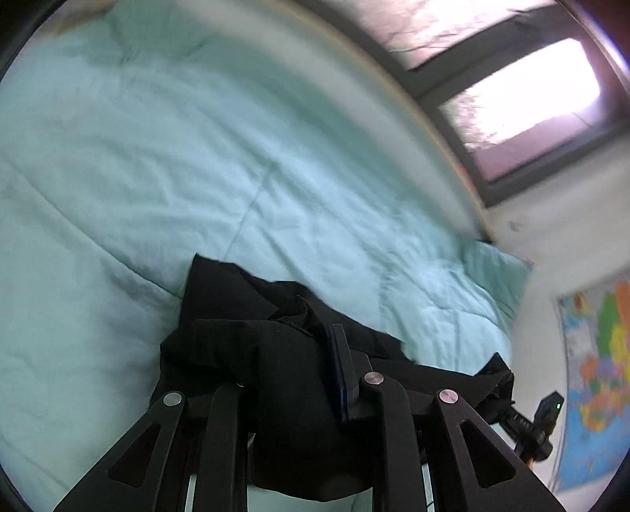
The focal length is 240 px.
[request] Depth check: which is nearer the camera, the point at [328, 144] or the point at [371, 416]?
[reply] the point at [371, 416]
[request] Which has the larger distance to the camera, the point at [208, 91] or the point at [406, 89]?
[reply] the point at [406, 89]
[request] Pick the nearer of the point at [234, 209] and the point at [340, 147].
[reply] the point at [234, 209]
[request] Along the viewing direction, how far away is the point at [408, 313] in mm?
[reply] around 567 mm
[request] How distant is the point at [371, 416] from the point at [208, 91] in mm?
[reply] around 562 mm
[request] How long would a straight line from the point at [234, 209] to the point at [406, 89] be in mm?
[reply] around 662 mm
